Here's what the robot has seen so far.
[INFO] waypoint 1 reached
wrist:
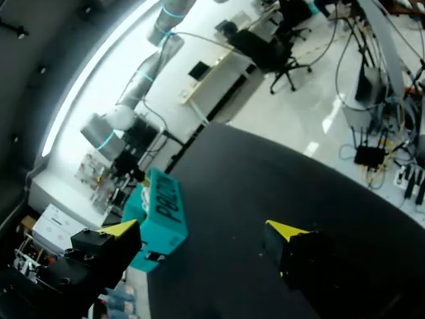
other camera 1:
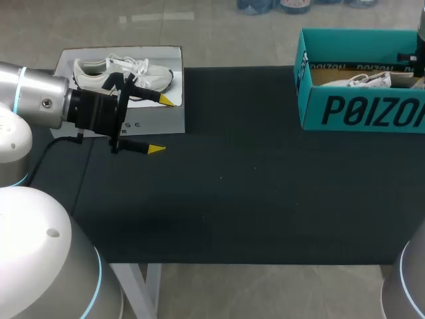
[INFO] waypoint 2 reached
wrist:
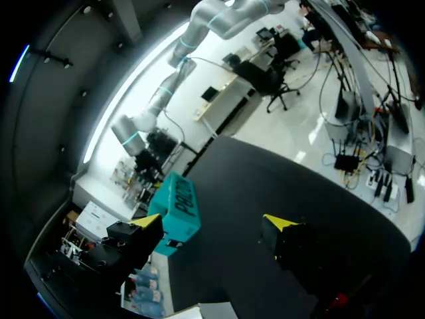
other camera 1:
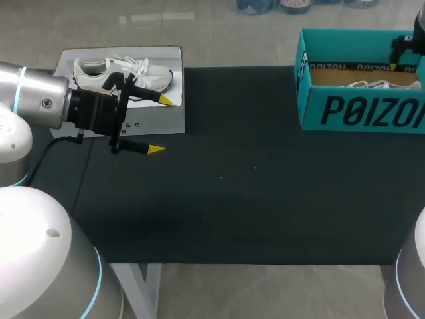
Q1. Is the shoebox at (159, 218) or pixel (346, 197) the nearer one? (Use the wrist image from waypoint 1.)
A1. Pixel (346, 197) sits closer.

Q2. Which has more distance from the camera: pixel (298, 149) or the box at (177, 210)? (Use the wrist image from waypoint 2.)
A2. That's pixel (298, 149).

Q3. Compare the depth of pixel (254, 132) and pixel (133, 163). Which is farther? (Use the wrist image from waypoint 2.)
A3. Pixel (133, 163) lies farther out.

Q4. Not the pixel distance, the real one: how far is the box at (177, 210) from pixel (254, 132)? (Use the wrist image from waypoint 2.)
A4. It comes to 1.95 m.

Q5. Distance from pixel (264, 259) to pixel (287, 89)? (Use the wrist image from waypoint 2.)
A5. Best guess: 2.34 m.

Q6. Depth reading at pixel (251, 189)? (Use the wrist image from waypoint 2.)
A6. Maybe 0.46 m.

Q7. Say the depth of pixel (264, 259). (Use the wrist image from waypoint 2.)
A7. 0.27 m.

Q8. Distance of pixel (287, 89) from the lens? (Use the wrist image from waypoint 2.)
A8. It's about 1.79 m away.

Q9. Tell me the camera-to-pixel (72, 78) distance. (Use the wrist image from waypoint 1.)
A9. It's about 1.94 m away.

